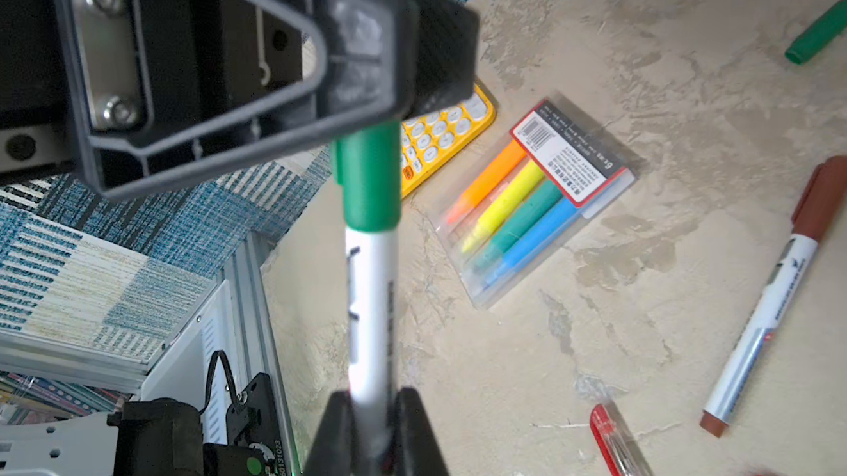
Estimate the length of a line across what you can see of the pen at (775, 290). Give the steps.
True size: about 14.4 cm
Edge pixels: (706, 430), (843, 156)
Apparent size = sqrt((843 - 706)^2 + (430 - 156)^2) = 306 px
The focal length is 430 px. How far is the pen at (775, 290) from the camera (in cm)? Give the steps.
Distance = focal length * true size / apparent size = 430 * 14.4 / 306 = 20.2 cm
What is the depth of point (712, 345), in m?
0.226
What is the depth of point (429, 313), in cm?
36.0
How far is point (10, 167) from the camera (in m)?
0.098
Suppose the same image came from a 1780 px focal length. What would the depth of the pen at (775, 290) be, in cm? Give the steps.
Distance = focal length * true size / apparent size = 1780 * 14.4 / 306 = 83.8 cm
